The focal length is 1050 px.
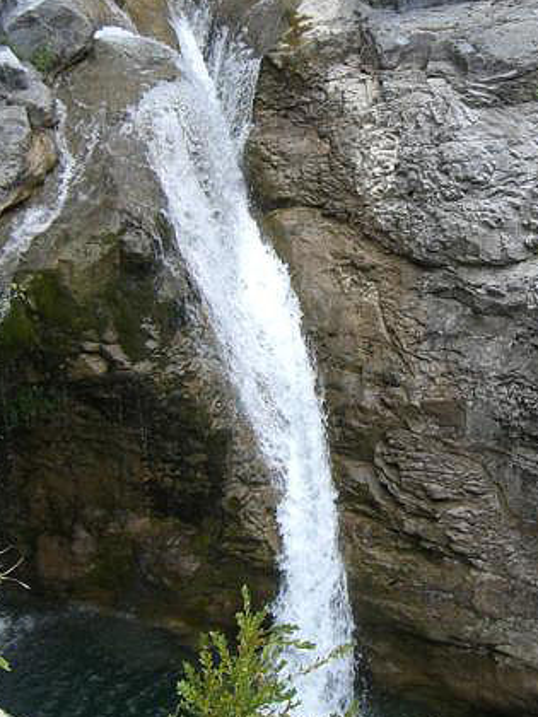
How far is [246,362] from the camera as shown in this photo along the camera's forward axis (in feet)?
27.9

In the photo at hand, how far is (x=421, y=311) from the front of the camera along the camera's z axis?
8485 millimetres

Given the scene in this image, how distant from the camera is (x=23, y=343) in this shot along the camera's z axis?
800cm

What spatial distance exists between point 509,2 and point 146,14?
3845 mm

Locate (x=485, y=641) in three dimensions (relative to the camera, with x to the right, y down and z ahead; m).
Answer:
(1.61, 2.09, 7.85)

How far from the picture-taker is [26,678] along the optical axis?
7.88 m

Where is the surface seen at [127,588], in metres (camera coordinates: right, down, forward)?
(-1.08, 1.75, 8.31)

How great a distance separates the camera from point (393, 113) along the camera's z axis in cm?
902

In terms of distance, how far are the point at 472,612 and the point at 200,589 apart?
2057mm

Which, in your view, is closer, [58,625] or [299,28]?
[58,625]

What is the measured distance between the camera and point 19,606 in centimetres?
838

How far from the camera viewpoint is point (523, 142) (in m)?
8.62

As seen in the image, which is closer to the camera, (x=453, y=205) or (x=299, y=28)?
(x=453, y=205)

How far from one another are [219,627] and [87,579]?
3.55 feet

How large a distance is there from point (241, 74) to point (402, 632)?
5507 millimetres

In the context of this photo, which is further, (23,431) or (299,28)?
(299,28)

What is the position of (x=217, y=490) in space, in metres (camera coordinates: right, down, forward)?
(-0.39, 1.01, 8.19)

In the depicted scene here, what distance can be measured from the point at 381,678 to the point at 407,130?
14.7 ft

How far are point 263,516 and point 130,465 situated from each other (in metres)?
1.09

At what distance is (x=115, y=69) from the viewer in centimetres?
1000

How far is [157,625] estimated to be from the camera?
8278mm
